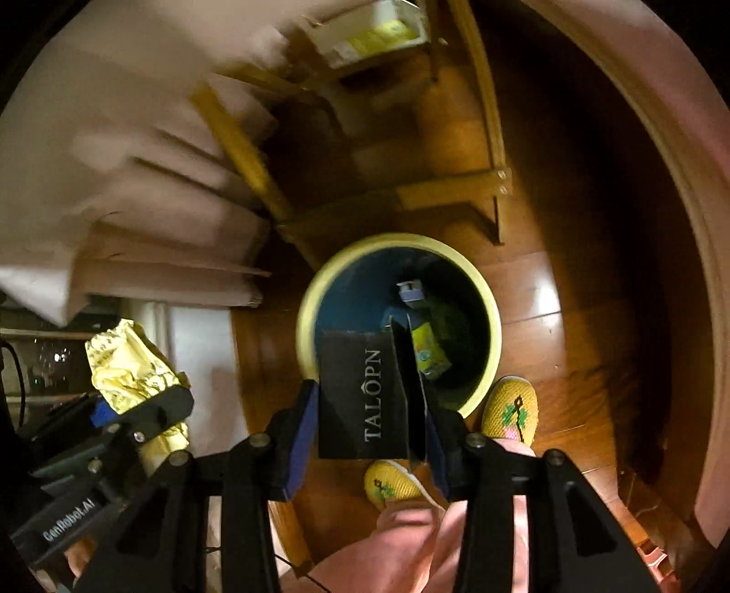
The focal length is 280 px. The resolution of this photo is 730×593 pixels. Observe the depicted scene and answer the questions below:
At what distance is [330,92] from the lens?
26.21 inches

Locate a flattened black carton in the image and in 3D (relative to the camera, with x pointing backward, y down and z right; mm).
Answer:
(361, 402), at (-114, 37, -2)

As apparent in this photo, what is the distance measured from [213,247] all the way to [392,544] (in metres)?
0.639

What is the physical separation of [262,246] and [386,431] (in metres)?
0.608

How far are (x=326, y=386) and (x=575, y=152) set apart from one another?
713 millimetres

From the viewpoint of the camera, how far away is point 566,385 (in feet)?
1.425

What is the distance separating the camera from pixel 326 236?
1.939ft

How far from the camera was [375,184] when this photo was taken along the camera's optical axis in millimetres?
603

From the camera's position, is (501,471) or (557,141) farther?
(557,141)

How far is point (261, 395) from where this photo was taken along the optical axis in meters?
0.652

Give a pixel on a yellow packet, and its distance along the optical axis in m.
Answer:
[429,351], 0.498 m

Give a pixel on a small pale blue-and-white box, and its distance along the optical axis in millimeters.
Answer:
(411, 292), 451 millimeters

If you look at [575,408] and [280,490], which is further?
[575,408]

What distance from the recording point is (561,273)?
1.471 feet

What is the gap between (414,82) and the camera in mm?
576

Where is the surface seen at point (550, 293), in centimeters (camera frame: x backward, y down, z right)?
(-45.6, -3.9, 35.7)

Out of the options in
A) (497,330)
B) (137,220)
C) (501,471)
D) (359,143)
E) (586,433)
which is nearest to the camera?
(501,471)

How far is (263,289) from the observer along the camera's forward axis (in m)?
0.657

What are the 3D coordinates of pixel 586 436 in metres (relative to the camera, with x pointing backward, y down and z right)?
(-0.405, 0.255, 0.460)

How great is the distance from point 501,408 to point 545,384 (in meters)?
0.114
